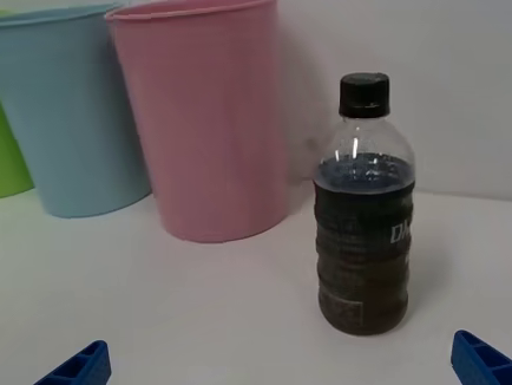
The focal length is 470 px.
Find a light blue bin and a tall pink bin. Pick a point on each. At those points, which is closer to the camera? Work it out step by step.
Light blue bin: pixel (69, 109), depth: about 49.2 cm
Tall pink bin: pixel (203, 116), depth: about 41.2 cm
Depths: 41.2 < 49.2
Answer: tall pink bin
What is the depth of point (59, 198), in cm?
54.4
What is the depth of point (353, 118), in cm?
28.2
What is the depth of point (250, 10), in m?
0.387
